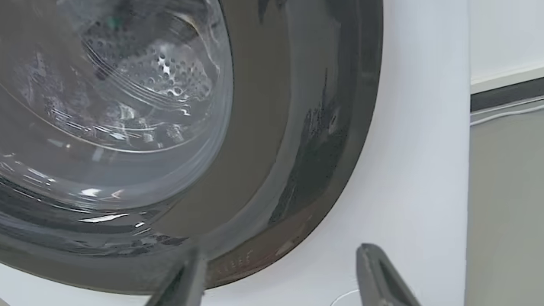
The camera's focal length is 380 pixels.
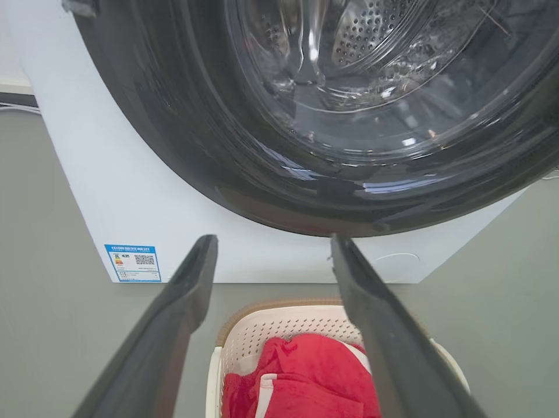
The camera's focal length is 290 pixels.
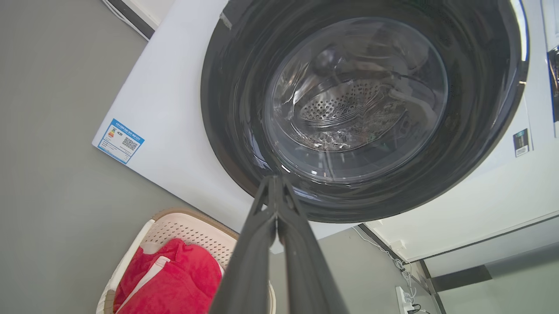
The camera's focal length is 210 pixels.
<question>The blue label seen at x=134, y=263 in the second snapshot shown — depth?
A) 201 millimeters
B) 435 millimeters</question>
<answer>B</answer>
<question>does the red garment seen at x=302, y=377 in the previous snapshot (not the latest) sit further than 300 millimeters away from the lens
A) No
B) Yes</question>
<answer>B</answer>
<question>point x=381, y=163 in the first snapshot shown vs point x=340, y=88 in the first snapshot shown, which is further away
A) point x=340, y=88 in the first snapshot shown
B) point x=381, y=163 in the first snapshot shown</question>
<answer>B</answer>
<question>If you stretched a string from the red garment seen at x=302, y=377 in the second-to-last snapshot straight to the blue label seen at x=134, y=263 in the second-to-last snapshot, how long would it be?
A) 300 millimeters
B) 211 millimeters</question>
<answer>A</answer>
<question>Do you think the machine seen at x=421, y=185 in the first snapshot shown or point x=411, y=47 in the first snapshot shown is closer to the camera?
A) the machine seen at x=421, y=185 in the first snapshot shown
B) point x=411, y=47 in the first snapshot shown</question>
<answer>B</answer>
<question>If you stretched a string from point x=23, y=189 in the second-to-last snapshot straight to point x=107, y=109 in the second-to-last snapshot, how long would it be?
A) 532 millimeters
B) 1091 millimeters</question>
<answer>A</answer>
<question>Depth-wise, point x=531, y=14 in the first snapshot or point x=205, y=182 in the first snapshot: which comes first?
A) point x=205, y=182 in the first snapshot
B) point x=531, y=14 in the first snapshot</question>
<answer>A</answer>
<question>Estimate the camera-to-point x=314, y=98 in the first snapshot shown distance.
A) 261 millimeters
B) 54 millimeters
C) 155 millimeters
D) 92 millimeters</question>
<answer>A</answer>
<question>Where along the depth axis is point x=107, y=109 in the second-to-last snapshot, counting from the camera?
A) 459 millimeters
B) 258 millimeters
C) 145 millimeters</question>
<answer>B</answer>
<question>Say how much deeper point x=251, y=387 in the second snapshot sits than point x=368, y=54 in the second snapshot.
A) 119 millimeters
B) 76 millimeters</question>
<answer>A</answer>
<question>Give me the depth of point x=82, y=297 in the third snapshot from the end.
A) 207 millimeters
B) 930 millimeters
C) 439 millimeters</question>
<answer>C</answer>
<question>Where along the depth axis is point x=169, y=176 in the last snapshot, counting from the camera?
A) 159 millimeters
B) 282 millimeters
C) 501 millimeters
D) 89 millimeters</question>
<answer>C</answer>
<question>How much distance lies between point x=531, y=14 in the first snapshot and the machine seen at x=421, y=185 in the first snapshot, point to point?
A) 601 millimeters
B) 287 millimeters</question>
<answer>A</answer>
